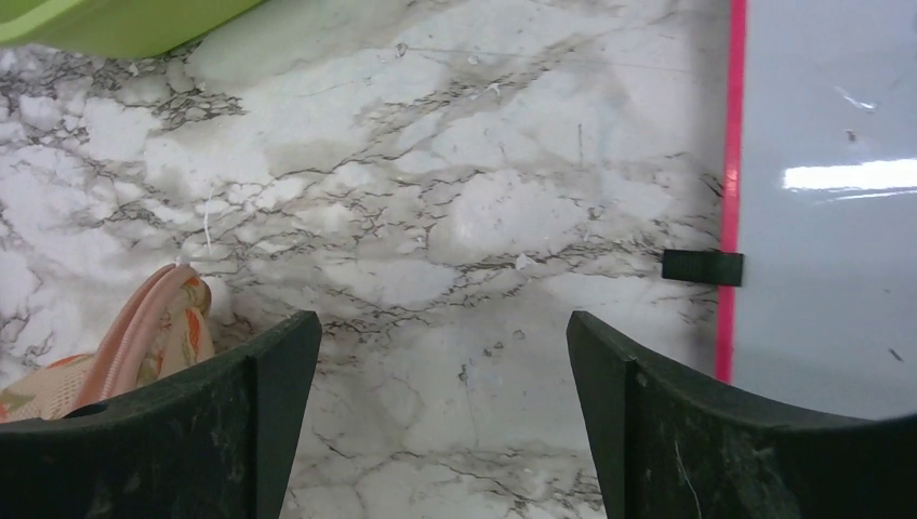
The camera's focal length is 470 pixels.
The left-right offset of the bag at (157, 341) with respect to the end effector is 0.11 metres to the left.
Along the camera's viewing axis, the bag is 0.17 metres out.
